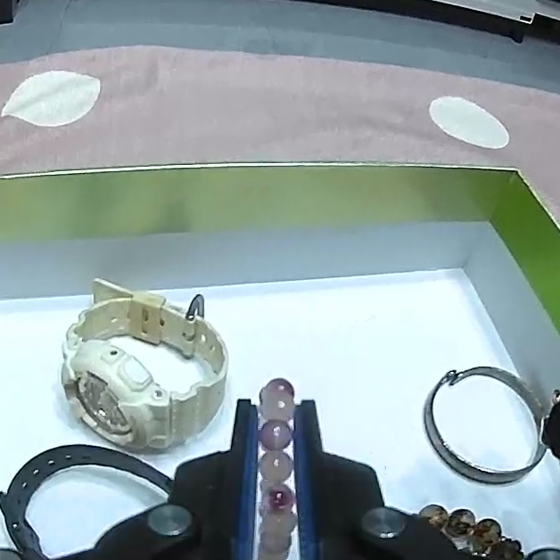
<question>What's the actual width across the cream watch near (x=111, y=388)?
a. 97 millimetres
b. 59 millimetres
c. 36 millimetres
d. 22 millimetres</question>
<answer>b</answer>
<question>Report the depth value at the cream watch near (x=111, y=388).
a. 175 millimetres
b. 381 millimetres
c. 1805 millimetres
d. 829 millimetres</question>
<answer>a</answer>
